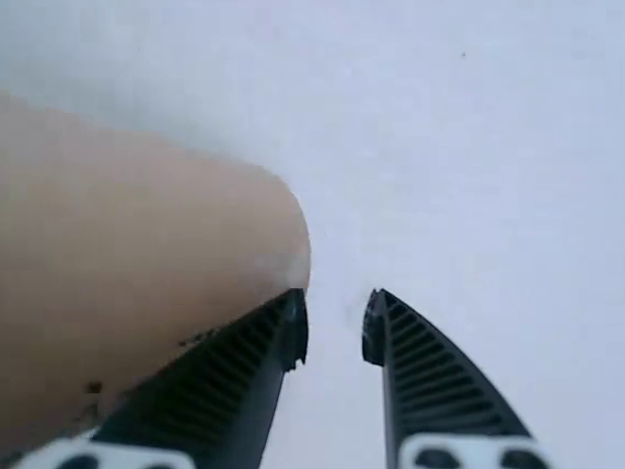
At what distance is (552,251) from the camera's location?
0.509 ft

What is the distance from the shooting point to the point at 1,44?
113 millimetres

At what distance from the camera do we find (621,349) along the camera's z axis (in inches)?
6.81

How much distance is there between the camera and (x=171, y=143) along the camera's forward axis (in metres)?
0.13

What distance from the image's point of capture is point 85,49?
116 mm

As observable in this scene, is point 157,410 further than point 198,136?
No

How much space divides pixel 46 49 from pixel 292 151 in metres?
0.06

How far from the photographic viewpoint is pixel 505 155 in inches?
5.58

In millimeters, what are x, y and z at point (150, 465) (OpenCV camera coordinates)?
(-24, 35, 75)

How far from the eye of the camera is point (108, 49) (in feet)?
0.38

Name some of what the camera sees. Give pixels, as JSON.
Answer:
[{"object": "cup", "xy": [100, 301]}]

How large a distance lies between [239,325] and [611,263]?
121mm

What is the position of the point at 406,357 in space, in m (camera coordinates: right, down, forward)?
(0.020, 0.026, 0.105)

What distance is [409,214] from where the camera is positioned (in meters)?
0.14

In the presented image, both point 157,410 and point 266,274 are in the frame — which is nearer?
point 157,410

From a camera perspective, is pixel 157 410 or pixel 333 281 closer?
pixel 157 410

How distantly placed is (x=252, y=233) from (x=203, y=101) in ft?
0.12
